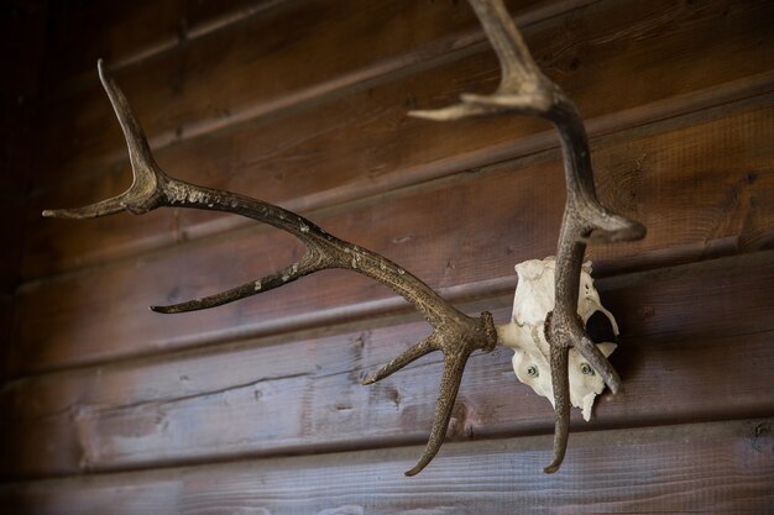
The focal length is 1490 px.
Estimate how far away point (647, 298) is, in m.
1.806
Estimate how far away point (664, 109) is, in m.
1.853
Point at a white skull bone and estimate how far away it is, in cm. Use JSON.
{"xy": [534, 334], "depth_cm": 175.2}
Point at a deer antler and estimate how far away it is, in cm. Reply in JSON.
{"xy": [314, 257], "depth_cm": 182.2}
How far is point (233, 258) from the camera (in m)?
2.304
